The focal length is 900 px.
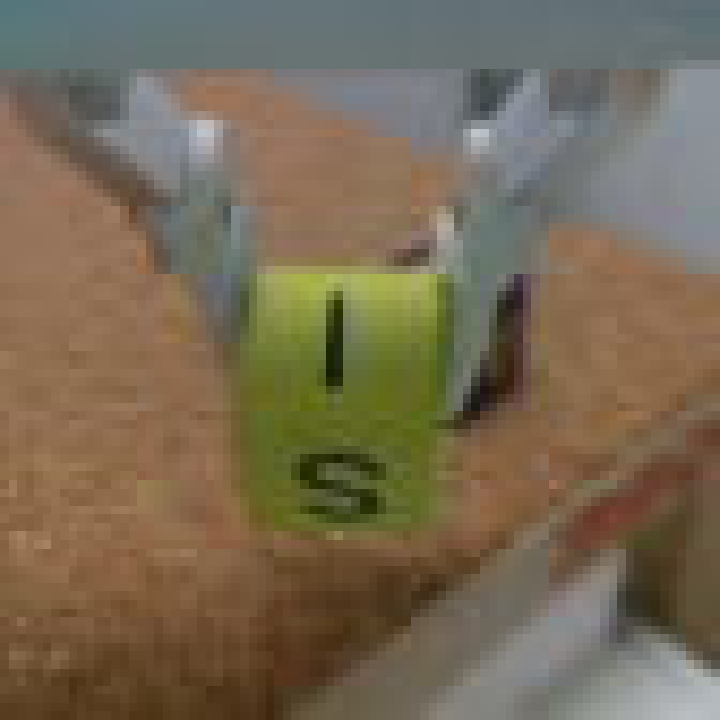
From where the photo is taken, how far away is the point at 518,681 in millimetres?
288

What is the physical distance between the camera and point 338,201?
1.189 feet

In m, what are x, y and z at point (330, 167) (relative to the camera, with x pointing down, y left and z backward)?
(-0.084, 0.017, -0.387)

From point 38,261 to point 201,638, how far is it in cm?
18.3

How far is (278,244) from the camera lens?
0.34m

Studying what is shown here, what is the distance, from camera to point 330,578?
0.21 metres

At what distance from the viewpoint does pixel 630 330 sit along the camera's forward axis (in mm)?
285

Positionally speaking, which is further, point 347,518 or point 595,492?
point 595,492

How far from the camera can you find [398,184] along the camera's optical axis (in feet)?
1.22

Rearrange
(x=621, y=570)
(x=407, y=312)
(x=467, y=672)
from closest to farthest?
(x=407, y=312) < (x=467, y=672) < (x=621, y=570)

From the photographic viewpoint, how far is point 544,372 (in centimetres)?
26.9

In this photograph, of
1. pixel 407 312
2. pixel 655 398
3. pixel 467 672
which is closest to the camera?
pixel 407 312

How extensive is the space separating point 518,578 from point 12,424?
0.474 ft

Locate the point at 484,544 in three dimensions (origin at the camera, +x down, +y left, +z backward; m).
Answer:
(0.044, -0.028, -0.215)

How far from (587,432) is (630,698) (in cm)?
10.9

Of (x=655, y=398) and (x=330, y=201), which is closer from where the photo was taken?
(x=655, y=398)

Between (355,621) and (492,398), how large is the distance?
0.08 metres

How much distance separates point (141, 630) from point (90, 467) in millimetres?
57

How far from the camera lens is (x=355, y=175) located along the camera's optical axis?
14.99 inches

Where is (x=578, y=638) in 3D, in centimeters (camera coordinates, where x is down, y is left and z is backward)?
(9.3, -7.1, -30.5)

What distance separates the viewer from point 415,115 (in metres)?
0.88

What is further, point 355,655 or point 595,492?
point 595,492

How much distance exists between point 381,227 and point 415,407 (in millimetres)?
181
